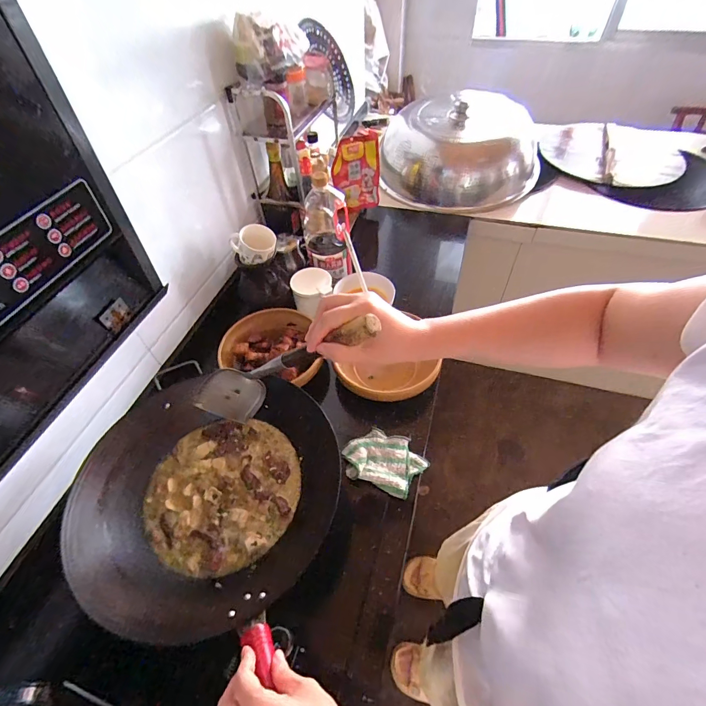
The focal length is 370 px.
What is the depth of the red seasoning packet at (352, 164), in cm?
112.4
